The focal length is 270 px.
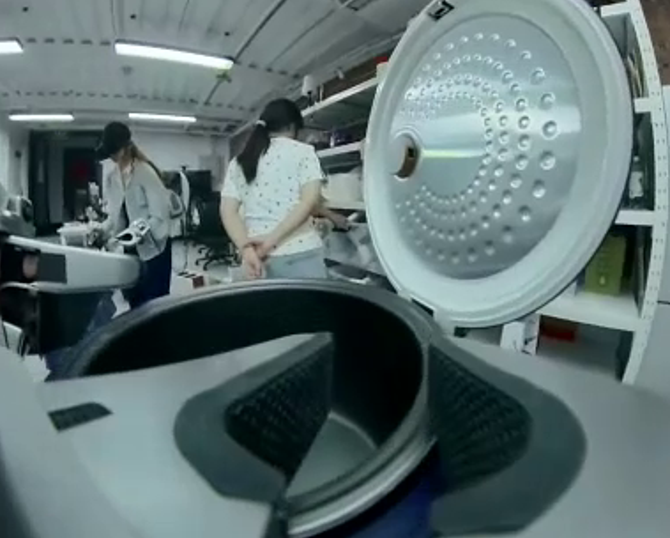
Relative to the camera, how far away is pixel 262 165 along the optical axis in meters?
1.00

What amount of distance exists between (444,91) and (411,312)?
17.7 centimetres

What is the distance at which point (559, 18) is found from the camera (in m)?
0.07

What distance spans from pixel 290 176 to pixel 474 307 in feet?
3.16

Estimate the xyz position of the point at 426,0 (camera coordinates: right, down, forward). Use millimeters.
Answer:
(597, -1880, 1217)

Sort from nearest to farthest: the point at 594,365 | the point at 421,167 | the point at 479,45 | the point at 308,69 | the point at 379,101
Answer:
the point at 479,45 → the point at 421,167 → the point at 379,101 → the point at 594,365 → the point at 308,69

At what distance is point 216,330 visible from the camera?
20.5cm

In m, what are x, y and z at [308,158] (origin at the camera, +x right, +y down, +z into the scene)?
(-0.116, -0.436, 1.012)

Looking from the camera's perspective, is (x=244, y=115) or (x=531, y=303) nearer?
(x=531, y=303)

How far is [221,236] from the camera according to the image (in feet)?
13.94

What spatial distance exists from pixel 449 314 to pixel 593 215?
0.11 meters

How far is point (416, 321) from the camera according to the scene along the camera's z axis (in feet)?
0.49

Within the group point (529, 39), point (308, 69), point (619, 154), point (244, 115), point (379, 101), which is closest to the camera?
point (619, 154)

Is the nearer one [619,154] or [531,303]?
[619,154]

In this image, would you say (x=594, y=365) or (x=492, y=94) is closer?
(x=492, y=94)

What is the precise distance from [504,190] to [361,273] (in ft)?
5.85

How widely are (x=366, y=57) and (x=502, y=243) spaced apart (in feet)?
9.52

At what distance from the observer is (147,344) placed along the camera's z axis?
18.1 centimetres

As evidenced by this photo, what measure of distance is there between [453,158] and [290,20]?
2.98 m

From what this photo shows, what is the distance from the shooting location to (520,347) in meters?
1.14

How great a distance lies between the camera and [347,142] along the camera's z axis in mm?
2073

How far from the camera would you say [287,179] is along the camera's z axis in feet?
3.29

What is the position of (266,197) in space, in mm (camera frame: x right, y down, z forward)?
(-275, -271, 1019)
